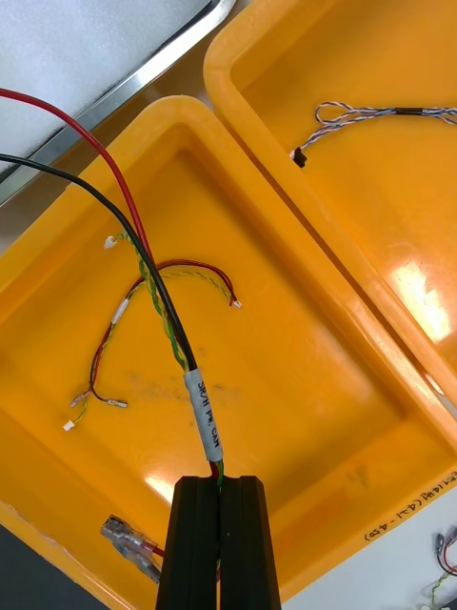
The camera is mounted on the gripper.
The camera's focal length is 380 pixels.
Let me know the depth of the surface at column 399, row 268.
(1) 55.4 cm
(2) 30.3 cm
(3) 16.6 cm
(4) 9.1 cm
2
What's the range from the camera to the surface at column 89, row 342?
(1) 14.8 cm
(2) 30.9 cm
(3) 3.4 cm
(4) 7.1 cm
2
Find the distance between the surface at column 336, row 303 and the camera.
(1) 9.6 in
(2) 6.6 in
1
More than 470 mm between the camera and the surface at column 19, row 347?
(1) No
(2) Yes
1
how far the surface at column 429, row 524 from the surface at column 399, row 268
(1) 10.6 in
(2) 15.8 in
1
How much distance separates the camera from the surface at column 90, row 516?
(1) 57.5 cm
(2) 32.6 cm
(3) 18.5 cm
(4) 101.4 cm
2
